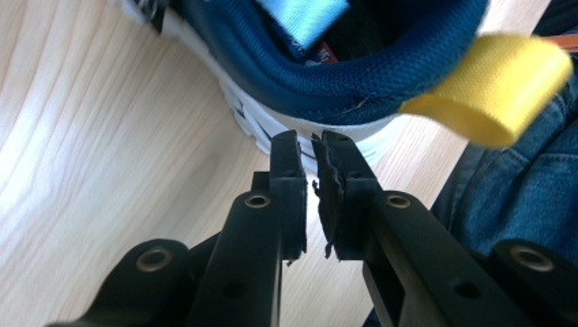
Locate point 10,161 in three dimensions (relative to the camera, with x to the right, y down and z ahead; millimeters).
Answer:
(-132, -1, 139)

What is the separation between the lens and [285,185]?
82 mm

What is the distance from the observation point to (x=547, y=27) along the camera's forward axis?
9.77 inches

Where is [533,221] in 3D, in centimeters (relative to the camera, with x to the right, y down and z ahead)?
(17.7, 4.2, 21.2)

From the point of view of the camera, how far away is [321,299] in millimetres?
172

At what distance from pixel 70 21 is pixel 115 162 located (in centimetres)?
7.0

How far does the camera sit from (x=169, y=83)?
0.150 m

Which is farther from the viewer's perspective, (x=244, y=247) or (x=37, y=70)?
(x=37, y=70)

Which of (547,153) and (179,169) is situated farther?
(547,153)

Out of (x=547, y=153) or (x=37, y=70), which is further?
(x=547, y=153)

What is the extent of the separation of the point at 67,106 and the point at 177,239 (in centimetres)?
8.4

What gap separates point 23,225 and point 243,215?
0.448ft

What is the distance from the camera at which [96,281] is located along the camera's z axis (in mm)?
149

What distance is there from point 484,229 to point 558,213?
0.046m

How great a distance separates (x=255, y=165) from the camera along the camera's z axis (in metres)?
0.160

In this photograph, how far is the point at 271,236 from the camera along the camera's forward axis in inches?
2.57

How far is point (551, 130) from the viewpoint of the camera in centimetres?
22.8

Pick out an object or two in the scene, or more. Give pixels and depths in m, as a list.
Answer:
- denim sleeve (518, 205): 0.218 m
